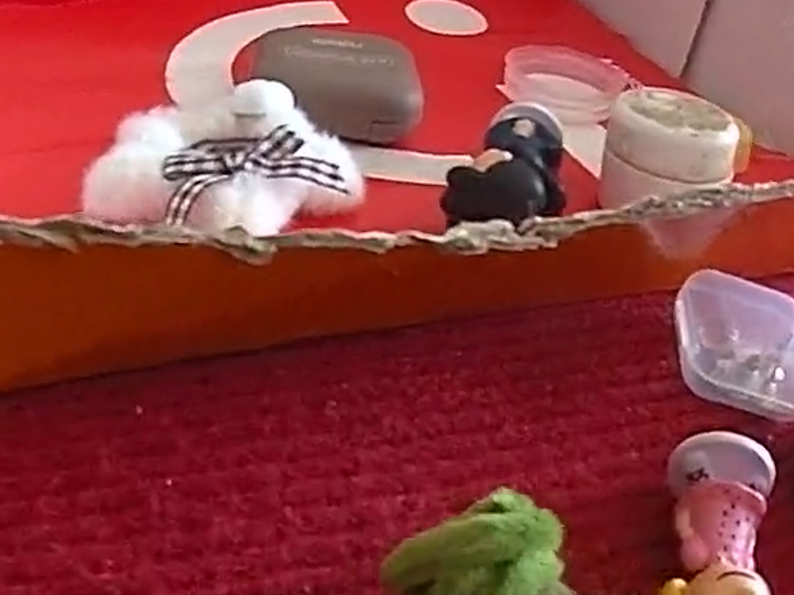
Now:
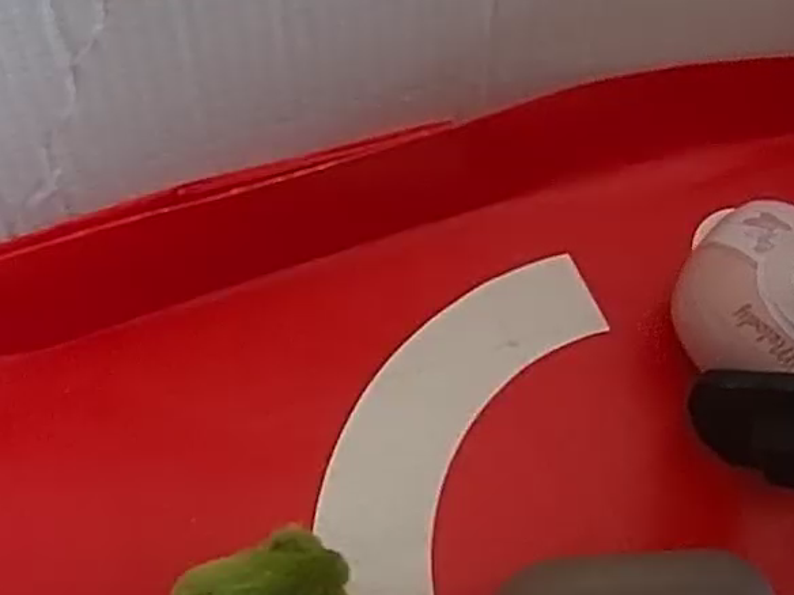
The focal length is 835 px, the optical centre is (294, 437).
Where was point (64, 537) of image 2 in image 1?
[44, 53]
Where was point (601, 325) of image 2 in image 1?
[345, 22]
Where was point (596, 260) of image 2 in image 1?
[349, 6]
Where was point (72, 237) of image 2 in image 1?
out of view
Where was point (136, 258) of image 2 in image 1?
out of view
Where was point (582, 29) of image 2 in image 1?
out of view
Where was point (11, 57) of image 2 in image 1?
out of view
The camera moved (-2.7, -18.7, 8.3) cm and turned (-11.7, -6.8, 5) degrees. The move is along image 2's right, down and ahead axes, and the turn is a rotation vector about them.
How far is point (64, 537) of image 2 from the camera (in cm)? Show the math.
Same point in image 1: (44, 53)
Lens distortion: too large to triangulate
Depth ≈ 14.3 cm
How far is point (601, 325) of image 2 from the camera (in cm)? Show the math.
Same point in image 1: (345, 22)
Lens distortion: too large to triangulate
Depth ≈ 15.8 cm
